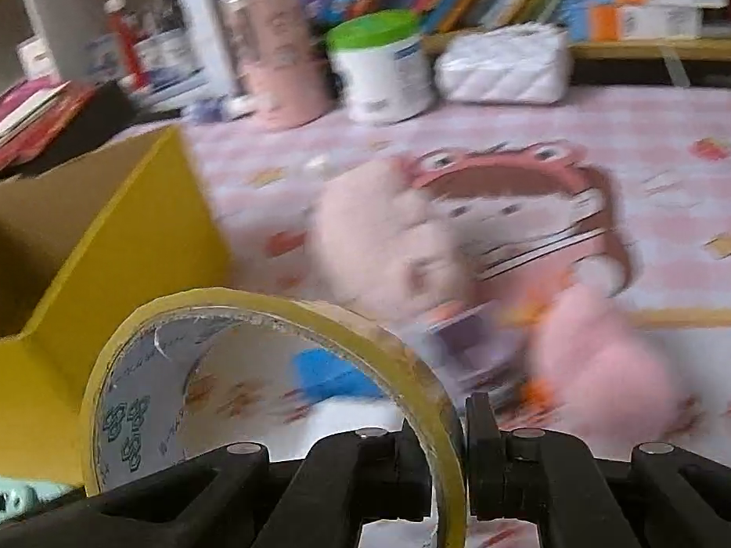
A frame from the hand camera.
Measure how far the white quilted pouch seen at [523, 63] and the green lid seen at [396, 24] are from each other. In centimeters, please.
13.2

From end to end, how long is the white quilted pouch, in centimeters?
13.2

